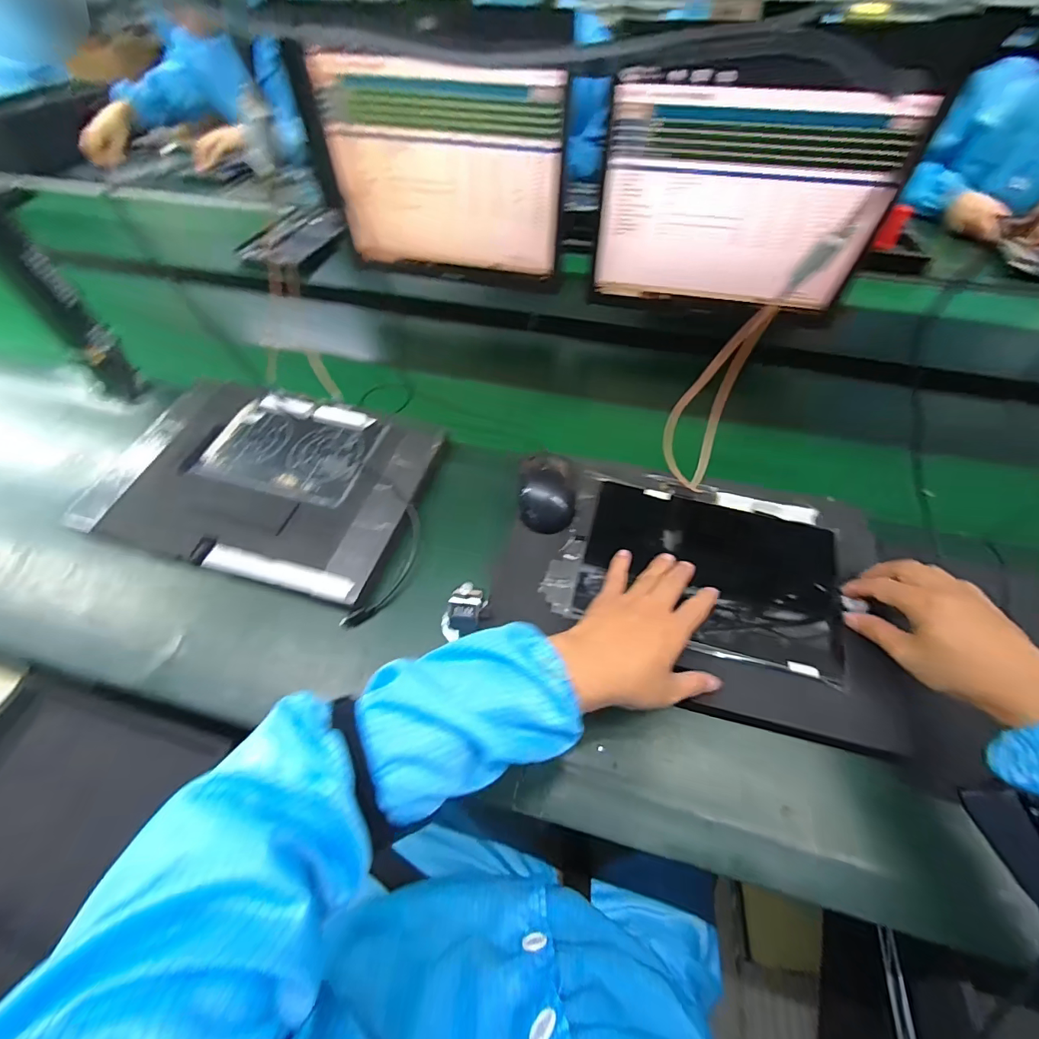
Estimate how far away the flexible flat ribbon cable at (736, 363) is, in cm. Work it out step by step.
Edges: (776, 301), (691, 490)
Physical size ≈ 23.6 cm
Size in pixels = √((776 - 691)² + (490 - 301)²) = 207 px
Focal length ≈ 450 px
Distance = focal length · physical size / size in pixels = 450 · 23.6 / 207 = 51.3 cm
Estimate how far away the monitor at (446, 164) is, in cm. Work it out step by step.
Edges: (293, 85), (566, 85)
Physical size ≈ 41.5 cm
Size in pixels = 566 - 293 = 273 px
Distance = focal length · physical size / size in pixels = 450 · 41.5 / 273 = 68.4 cm
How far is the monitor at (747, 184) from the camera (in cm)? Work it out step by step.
Edges: (611, 106), (944, 106)
Physical size ≈ 44.9 cm
Size in pixels = 944 - 611 = 333 px
Distance = focal length · physical size / size in pixels = 450 · 44.9 / 333 = 60.7 cm
